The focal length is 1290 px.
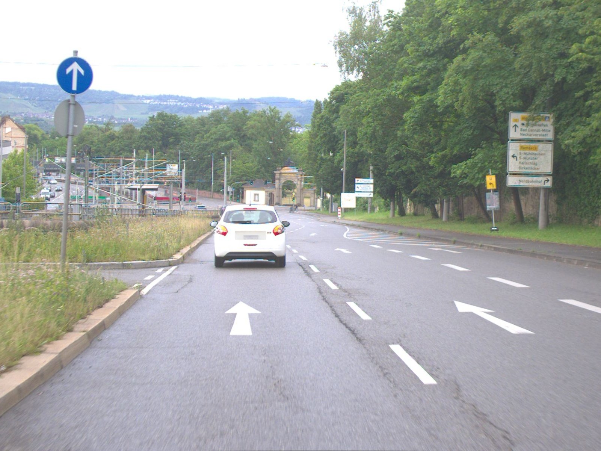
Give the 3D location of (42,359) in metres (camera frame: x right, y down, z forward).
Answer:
(-2.25, 1.16, 11.26)

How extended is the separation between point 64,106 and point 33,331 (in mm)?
8794

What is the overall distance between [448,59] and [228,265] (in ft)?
123

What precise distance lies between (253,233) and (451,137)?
48057 millimetres

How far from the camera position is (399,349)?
13291mm

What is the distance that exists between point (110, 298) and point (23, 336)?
5.07 m

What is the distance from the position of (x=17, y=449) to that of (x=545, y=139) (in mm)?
51242

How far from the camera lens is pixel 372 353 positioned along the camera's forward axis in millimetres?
13040

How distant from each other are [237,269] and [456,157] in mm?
43379

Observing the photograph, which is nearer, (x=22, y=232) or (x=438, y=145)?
(x=22, y=232)

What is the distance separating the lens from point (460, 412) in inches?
370

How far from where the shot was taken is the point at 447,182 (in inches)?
2989

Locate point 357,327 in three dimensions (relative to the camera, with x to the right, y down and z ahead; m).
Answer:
(0.68, 1.23, 15.51)

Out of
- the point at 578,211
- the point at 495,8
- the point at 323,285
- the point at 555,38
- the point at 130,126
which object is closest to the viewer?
the point at 130,126

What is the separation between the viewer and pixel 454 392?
406 inches

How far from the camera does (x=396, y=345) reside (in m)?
13.5

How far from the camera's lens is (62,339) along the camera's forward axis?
12.4 metres

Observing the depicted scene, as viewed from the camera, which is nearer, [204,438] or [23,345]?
[204,438]

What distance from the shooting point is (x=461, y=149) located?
6968cm

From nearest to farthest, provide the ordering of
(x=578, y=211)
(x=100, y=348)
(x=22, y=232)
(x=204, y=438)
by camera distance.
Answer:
(x=204, y=438), (x=100, y=348), (x=22, y=232), (x=578, y=211)

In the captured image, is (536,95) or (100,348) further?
(536,95)

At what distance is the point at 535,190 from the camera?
232 ft

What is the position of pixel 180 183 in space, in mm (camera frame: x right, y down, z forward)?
(-7156, -2460, 76956)
